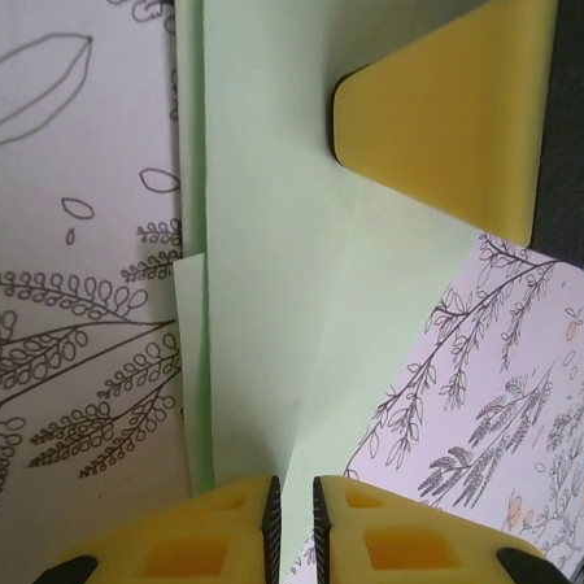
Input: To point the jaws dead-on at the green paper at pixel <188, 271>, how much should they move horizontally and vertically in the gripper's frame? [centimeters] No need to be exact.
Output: Left by 2 cm, up by 4 cm.
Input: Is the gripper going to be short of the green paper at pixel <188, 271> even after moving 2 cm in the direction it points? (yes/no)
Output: No.
